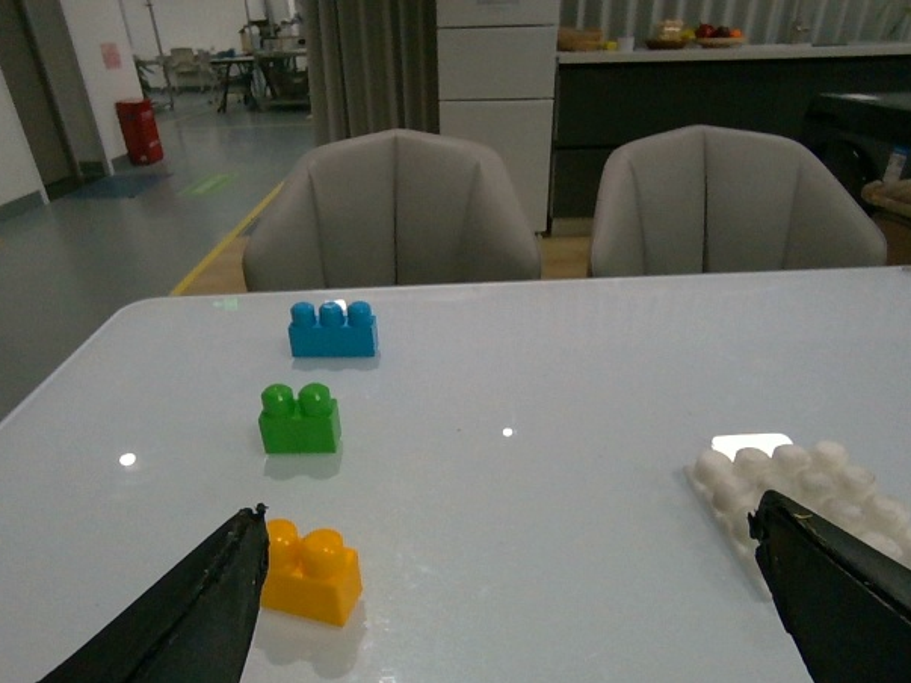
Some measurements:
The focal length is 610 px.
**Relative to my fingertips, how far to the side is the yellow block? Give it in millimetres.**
86mm to the left.

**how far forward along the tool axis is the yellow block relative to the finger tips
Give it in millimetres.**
Approx. 178mm.

